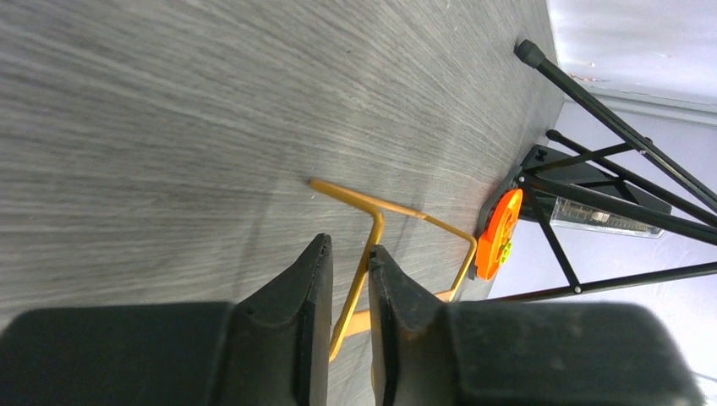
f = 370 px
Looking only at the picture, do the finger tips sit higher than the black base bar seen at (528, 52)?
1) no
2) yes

1

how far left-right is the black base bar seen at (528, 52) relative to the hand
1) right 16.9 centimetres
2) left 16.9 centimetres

1

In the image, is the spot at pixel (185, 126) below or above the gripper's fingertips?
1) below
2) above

2

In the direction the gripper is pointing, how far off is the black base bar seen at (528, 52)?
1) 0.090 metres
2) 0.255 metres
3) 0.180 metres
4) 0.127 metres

2

